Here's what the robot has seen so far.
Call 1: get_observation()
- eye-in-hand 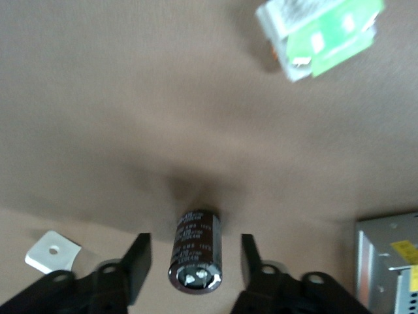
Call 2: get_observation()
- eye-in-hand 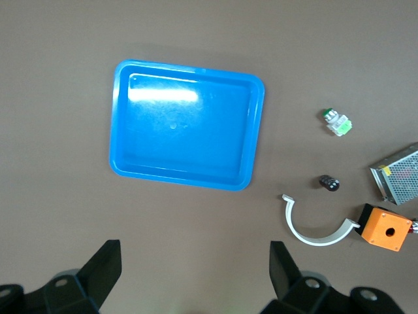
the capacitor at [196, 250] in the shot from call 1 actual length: 49 millimetres.
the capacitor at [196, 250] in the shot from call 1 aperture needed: 28 millimetres.
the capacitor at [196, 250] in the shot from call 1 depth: 137 millimetres.
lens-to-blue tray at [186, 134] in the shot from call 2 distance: 599 millimetres.
